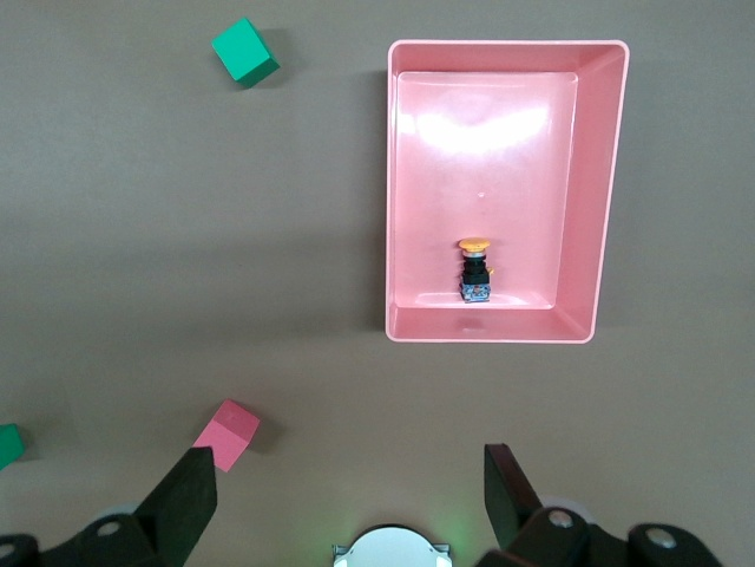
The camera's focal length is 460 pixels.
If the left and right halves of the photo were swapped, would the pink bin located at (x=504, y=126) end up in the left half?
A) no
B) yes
B

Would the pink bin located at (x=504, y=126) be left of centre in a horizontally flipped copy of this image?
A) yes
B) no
A

